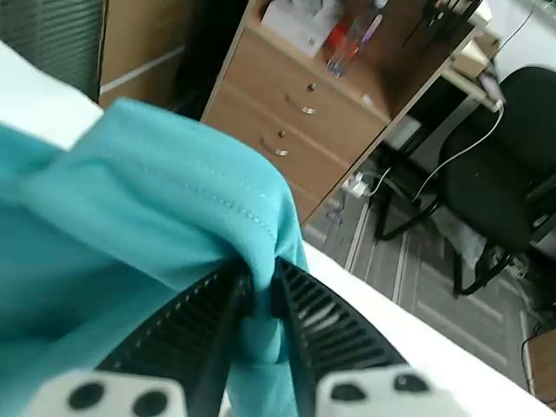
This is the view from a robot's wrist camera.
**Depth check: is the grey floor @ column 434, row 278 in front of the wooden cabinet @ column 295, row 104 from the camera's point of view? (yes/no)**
no

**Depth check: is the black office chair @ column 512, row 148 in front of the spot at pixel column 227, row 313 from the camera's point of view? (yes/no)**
no

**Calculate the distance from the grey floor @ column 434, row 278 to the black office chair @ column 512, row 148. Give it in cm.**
about 67.3 cm

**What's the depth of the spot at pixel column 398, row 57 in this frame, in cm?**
about 128.0 cm

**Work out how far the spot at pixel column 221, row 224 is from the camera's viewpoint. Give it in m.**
about 0.129 m

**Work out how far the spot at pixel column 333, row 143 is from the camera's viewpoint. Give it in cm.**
about 124.5 cm

